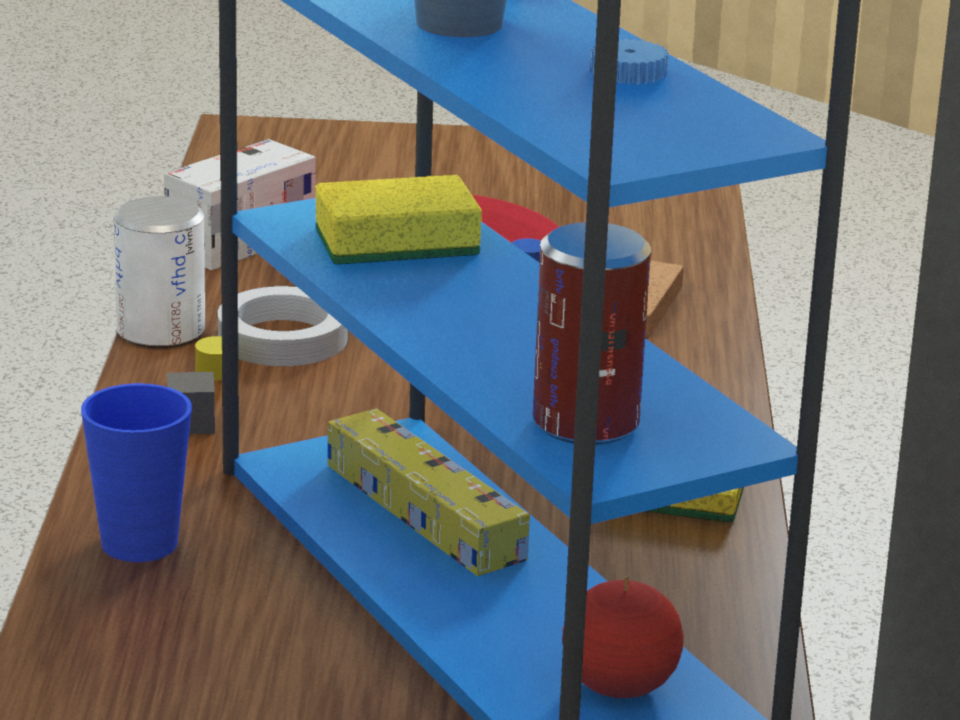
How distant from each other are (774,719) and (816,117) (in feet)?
12.395

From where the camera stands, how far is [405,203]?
1.865 metres

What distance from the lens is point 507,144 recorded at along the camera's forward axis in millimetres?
1541

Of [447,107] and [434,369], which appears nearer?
[447,107]

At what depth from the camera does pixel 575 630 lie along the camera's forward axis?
5.152ft

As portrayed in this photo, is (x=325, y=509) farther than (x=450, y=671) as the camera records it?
Yes

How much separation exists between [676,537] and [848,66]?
54.1cm

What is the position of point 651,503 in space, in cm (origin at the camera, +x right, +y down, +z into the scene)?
(10.1, 8.4, 156.8)

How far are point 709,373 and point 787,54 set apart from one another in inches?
132.23

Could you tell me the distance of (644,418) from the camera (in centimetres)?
165.0

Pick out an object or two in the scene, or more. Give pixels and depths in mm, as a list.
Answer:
- sponge [397, 219]: 1848 mm

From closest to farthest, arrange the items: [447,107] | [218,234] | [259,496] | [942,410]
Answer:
1. [447,107]
2. [259,496]
3. [218,234]
4. [942,410]

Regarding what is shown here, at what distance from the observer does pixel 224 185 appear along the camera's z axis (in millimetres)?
1917

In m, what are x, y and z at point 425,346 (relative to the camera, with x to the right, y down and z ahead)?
(-0.035, -0.009, 1.735)

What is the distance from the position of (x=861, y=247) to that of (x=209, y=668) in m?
3.135

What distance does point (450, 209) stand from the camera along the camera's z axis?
185.8 cm

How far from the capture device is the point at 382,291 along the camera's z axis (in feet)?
5.948

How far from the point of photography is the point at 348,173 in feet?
8.508
